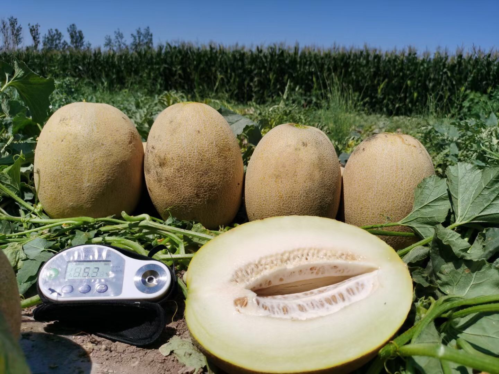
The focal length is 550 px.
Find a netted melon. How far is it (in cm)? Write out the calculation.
Location: (194, 165)
Edge pixels: (177, 104), (211, 228)
Size in pixels = √((211 − 177)² + (228 − 104)²) = 129 px
Actual size ≈ 15.4 cm
Distance = focal length × actual size ÷ size in pixels = 550 × 15.4 ÷ 129 = 65.7 cm
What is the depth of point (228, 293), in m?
0.477
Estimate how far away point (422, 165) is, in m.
0.621
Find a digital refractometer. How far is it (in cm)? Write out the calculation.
Location: (102, 276)
Edge pixels: (39, 274), (171, 278)
Size in pixels = √((171 − 39)² + (278 − 274)²) = 132 px
Actual size ≈ 12.2 cm
Distance = focal length × actual size ÷ size in pixels = 550 × 12.2 ÷ 132 = 50.8 cm
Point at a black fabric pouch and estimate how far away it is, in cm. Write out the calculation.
Location: (112, 313)
Edge pixels: (33, 316), (164, 312)
Size in pixels = √((164 − 33)² + (316 − 312)²) = 131 px
Actual size ≈ 11.8 cm
Distance = focal length × actual size ÷ size in pixels = 550 × 11.8 ÷ 131 = 49.5 cm
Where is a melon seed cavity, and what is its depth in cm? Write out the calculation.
Location: (303, 283)
Edge pixels: (233, 300), (377, 275)
Size in pixels = √((377 − 233)² + (300 − 275)²) = 146 px
Actual size ≈ 13.4 cm
Distance = focal length × actual size ÷ size in pixels = 550 × 13.4 ÷ 146 = 50.5 cm
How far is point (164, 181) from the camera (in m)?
0.647
